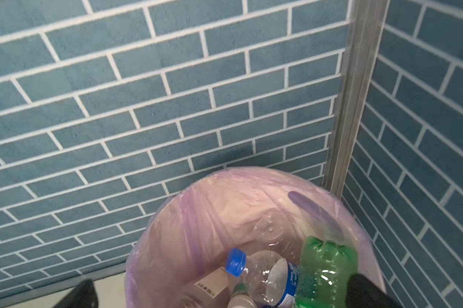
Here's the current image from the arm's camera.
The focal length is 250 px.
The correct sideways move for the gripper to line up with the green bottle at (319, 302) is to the right.
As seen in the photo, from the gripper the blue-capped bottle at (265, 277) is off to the right.
